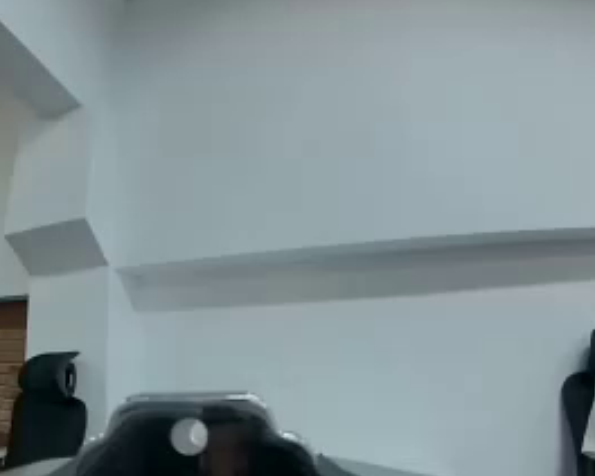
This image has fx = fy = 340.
From the lens, the point at (86, 269) is about 3.6 ft away.
The depth at the point at (327, 95) is 4.3 ft.
The point at (267, 168) and the point at (86, 269) are 2.5 ft apart.
The estimated depth of the point at (246, 197) from the camera is 3.9 ft.
In camera coordinates, the point at (312, 107) has a depth of 4.3 ft.
Between the point at (57, 301) and the point at (258, 50), the nearer to the camera turns out to be the point at (57, 301).
Measured in 3D, the distance from the point at (312, 107) to the point at (57, 301) is 4.0 ft.
